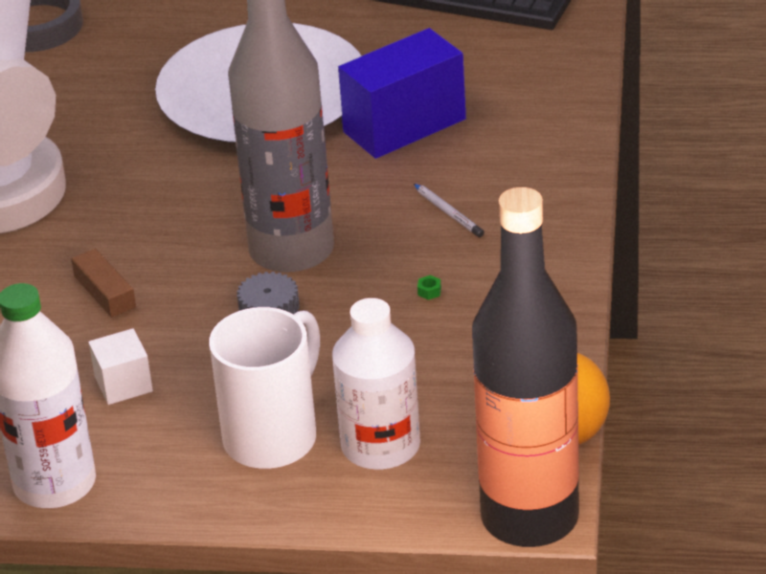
Input: What's the camera depth reading for the nut at [429, 287]? Report lengths in metres. Digits only.
Output: 2.13
Input: depth of the spot at pixel [537, 417]
Report lengths in metres. Digits only.
Output: 1.80
Input: ok so the pen at [450, 210] and the bottle at [376, 389], which one is further away from the camera in this shot
Output: pen
Input: depth from camera for the spot at pixel [55, 298]
Report lengths in metres. Digits only.
Output: 2.15
Input: Determine whether the block at [121, 366] is positioned at a distance of less than 1.4 metres from the camera. (Y/N)
Output: N
Input: distance from camera to the spot at pixel [475, 311]? Report lengths in metres. Digits only.
Output: 2.10
Input: For this image, is the spot at pixel [571, 336] less than 3.9 metres away from the camera? (Y/N)
Output: Y
Input: camera to the spot at pixel [532, 17] distance pls
Report lengths in metres. Digits only.
Output: 2.43
